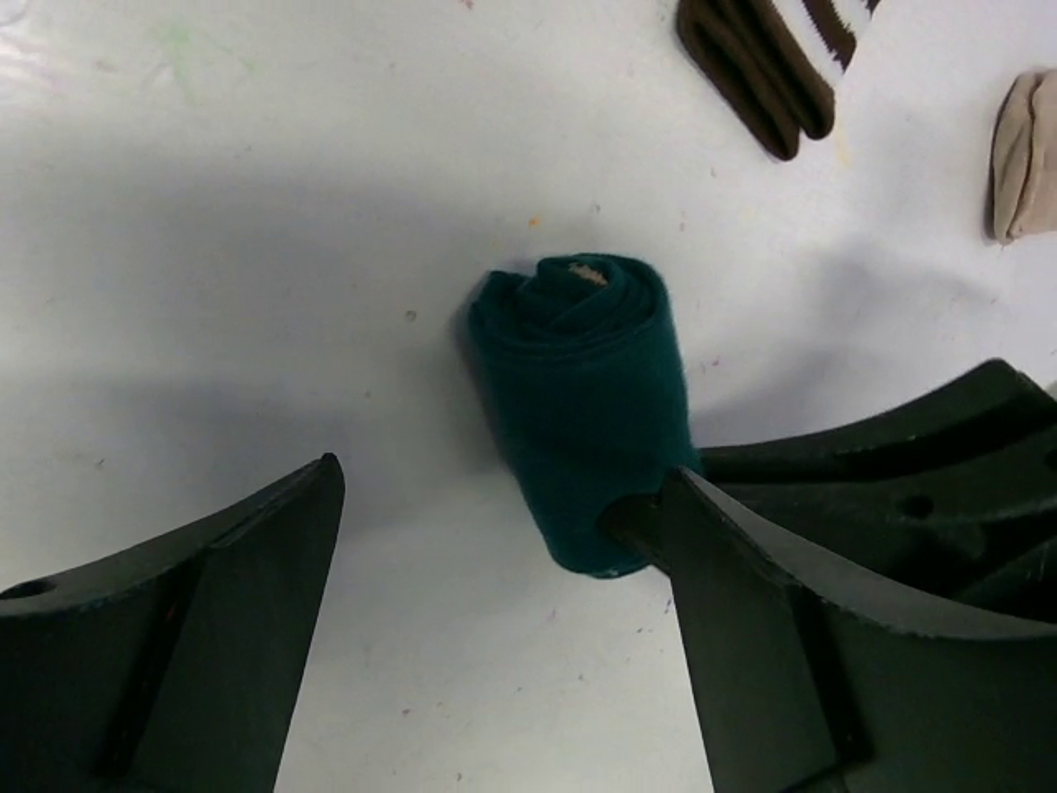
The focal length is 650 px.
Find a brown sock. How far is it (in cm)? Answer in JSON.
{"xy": [777, 56], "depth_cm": 19.4}
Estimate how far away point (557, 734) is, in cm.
25.1
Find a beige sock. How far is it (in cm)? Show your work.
Position in the image: (1026, 136)
Edge pixels: (1024, 75), (1024, 235)
Size in the image = 235 − 75 = 160 px
Actual size ≈ 7.5 cm
Depth = focal length × actual size ÷ size in the image = 650 × 7.5 ÷ 160 = 30.5 cm
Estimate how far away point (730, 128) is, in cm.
20.8
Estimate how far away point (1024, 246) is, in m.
0.358
